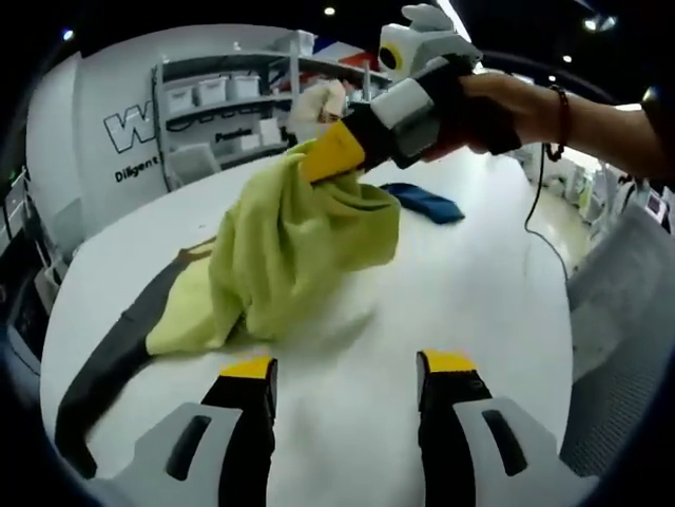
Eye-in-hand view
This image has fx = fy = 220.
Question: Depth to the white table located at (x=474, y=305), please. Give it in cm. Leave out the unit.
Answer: 19.0

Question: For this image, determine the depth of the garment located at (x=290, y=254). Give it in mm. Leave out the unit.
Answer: 145

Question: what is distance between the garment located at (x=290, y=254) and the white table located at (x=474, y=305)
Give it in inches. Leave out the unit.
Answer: 7.0

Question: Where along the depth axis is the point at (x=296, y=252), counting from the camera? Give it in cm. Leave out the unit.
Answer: 14.2

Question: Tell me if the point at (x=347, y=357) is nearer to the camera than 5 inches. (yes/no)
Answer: No.

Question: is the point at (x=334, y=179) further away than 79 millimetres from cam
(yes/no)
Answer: Yes.

